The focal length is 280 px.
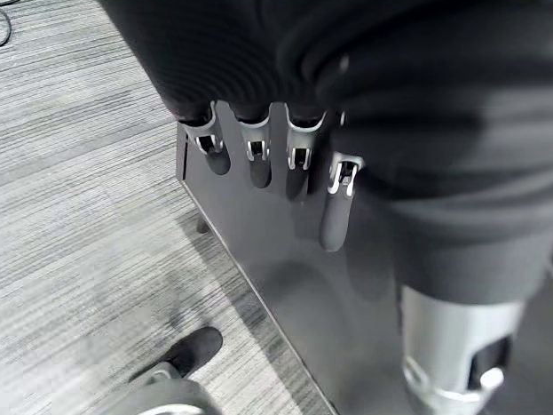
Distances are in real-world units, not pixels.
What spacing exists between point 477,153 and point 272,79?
0.042 metres

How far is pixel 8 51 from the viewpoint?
0.616 meters

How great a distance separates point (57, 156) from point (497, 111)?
71.6cm

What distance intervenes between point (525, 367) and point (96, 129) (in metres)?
0.739

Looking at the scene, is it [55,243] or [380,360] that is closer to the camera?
[380,360]

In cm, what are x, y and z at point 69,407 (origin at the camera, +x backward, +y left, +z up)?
(-46.6, 35.1, -34.0)

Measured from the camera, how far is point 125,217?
1.871ft

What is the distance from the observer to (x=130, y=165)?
60.5 cm

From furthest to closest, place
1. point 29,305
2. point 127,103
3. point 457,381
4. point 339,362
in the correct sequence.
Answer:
point 127,103 → point 29,305 → point 339,362 → point 457,381

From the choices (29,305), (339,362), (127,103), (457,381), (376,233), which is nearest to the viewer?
(457,381)

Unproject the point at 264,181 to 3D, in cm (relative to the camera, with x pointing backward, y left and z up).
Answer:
(-18.1, 0.7, 1.6)

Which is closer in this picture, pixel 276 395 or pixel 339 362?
pixel 339 362

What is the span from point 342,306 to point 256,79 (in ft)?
0.560

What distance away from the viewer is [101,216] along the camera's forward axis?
0.561 metres

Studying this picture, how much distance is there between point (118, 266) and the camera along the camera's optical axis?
542mm

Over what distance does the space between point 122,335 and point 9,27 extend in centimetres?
70.9

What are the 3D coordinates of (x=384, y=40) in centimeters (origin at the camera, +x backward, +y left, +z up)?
(-4.5, -1.7, 2.6)

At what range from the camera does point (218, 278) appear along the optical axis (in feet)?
1.931

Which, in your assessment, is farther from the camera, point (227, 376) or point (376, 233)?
point (227, 376)

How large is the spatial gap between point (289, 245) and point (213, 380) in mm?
478

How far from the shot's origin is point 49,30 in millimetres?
654

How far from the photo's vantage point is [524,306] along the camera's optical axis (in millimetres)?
119

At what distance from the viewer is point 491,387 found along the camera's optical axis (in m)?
0.073
